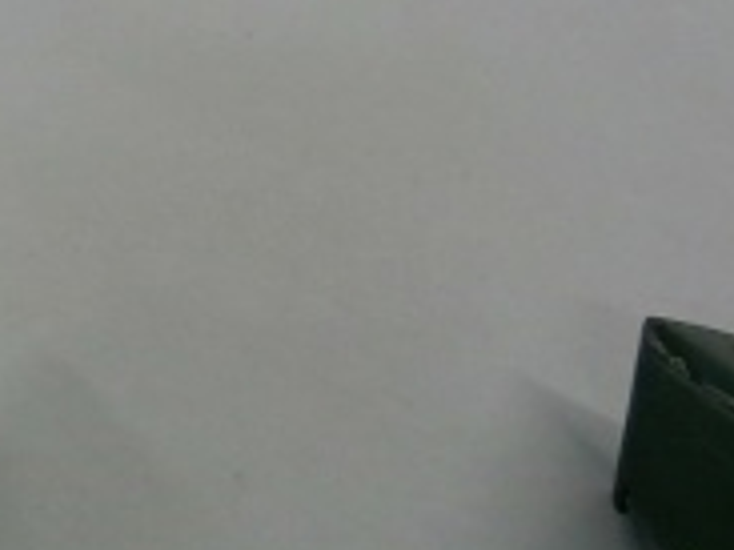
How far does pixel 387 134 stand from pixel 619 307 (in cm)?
4.0

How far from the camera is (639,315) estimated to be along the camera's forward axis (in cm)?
12.2

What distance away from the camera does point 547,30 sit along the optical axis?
0.148 metres

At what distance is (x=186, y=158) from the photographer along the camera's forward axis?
0.404 ft

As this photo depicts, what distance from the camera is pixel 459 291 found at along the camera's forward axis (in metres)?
0.119

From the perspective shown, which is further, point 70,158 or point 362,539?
point 70,158

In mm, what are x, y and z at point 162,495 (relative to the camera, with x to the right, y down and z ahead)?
(-24, 26, 97)

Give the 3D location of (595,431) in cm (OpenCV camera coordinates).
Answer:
(2.7, 1.9, 11.2)

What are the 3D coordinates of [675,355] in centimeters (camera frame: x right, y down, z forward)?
(2.8, 0.8, 8.8)

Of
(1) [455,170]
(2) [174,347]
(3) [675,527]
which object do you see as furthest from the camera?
(1) [455,170]

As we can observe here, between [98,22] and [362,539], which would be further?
[98,22]

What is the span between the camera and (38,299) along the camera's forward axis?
10.8 centimetres

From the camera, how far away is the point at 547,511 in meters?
0.105

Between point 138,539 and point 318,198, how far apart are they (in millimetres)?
53

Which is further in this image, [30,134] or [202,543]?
[30,134]

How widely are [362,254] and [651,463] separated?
0.046 meters

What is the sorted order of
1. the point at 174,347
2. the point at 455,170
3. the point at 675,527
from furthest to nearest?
the point at 455,170 > the point at 174,347 > the point at 675,527

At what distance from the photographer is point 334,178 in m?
0.125

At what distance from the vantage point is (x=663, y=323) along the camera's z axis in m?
0.091

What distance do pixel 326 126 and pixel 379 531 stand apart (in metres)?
0.060

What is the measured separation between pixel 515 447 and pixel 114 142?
0.224 feet

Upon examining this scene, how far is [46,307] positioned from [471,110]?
0.227 feet

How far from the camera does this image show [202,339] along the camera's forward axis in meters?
0.109
